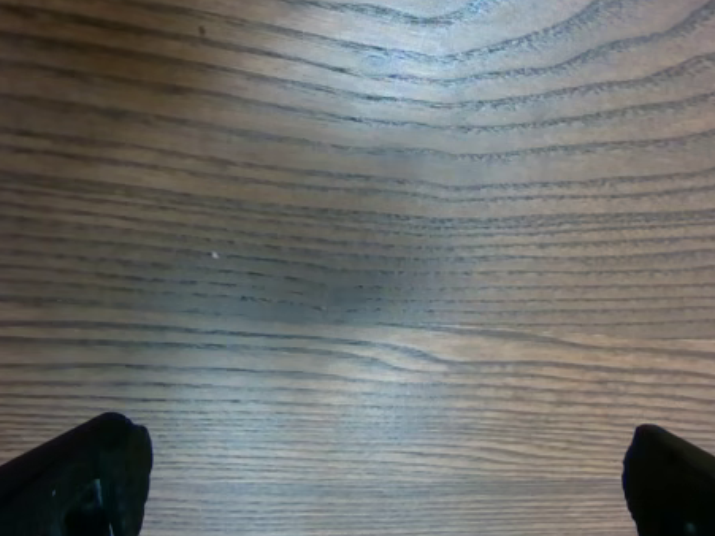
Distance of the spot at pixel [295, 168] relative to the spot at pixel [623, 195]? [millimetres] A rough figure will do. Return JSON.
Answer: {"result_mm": 110}
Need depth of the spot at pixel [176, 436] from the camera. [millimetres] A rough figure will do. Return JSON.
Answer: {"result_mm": 185}
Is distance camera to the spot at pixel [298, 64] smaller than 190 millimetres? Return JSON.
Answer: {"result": true}
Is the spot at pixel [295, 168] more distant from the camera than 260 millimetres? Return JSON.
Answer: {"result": false}
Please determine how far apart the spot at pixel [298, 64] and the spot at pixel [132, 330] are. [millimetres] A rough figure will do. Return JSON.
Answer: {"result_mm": 97}
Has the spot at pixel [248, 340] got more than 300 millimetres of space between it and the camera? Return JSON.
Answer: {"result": false}
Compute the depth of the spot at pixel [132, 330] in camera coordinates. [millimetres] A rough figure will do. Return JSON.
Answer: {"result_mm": 166}
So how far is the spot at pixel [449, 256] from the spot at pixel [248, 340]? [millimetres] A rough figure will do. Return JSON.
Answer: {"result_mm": 72}
